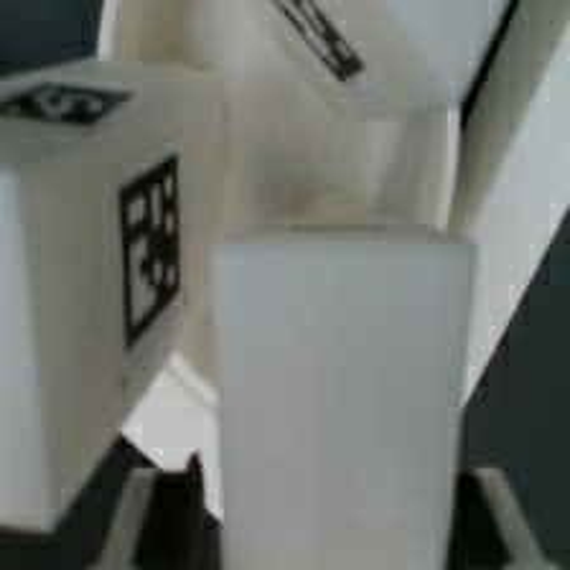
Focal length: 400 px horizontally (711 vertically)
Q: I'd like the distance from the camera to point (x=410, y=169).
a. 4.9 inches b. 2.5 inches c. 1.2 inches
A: a.
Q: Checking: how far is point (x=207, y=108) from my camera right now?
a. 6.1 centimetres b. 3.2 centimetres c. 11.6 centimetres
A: c.
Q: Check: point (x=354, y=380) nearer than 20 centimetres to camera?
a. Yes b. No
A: a.
